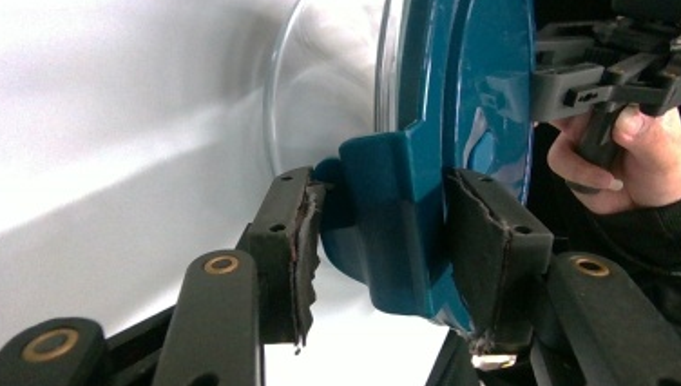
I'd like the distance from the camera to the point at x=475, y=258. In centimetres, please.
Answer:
8.5
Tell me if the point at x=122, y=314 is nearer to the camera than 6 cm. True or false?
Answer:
False
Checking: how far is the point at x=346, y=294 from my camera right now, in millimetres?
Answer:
183
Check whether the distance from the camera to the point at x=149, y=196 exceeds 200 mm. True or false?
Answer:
False
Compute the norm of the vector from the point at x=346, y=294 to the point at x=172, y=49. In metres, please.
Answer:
0.125
